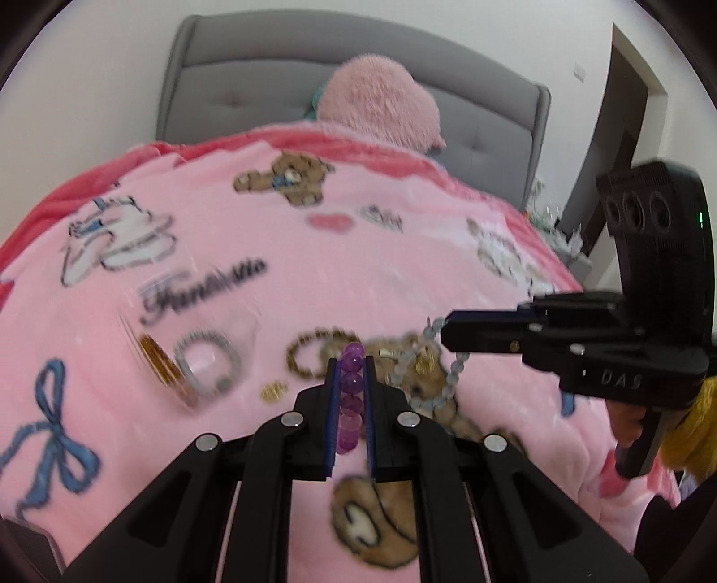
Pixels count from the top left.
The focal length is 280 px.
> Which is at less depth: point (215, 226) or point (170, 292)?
point (170, 292)
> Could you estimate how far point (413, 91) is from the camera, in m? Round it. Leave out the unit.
0.65
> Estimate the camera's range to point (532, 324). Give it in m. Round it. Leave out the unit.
0.11
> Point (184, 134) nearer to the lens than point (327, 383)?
No
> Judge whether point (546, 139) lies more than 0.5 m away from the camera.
Yes
